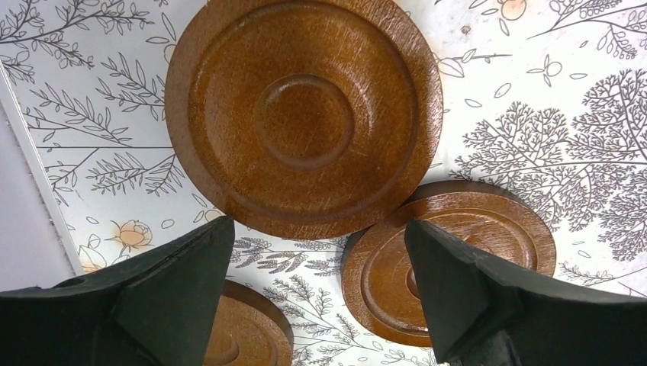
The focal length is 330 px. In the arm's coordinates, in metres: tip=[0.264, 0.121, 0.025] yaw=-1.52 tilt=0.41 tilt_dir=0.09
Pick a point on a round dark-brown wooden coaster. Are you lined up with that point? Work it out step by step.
Round dark-brown wooden coaster: at (304, 94)
Going straight down, the gripper lands at: (320, 221)
Gap right in the picture ~ -0.006 m
Gap up in the picture ~ 0.058 m
Picture right, in the arm's axes = (cos(yaw), sin(yaw)) = (cos(-1.52), sin(-1.52)) = (0.051, -0.999)
Picture up, in the arm's axes = (-sin(yaw), cos(yaw)) = (0.999, 0.051)
Move = gap right * picture right + gap up * picture up = -0.006 * (0.051, -0.999) + 0.058 * (0.999, 0.051) = (0.058, 0.009) m
New position = tip + move = (0.264, 0.121) + (0.058, 0.009) = (0.322, 0.130) m
Length of the move = sqrt(0.058**2 + 0.009**2) = 0.059 m
Lined up (within 0.02 m)? 0.059 >= 0.02, so no
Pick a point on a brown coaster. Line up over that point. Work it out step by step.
Brown coaster: at (250, 341)
Going straight down, the gripper lands at: (320, 221)
Gap right in the picture ~ -0.045 m
Gap up in the picture ~ -0.093 m
Picture right, in the arm's axes = (cos(yaw), sin(yaw)) = (cos(-1.52), sin(-1.52)) = (0.051, -0.999)
Picture up, in the arm's axes = (-sin(yaw), cos(yaw)) = (0.999, 0.051)
Move = gap right * picture right + gap up * picture up = -0.045 * (0.051, -0.999) + (-0.093) * (0.999, 0.051) = (-0.095, 0.040) m
New position = tip + move = (0.264, 0.121) + (-0.095, 0.040) = (0.169, 0.161) m
Length of the move = sqrt((-0.095)**2 + 0.040**2) = 0.103 m
Lined up to begin with (within 0.02 m)? 0.103 >= 0.02, so no
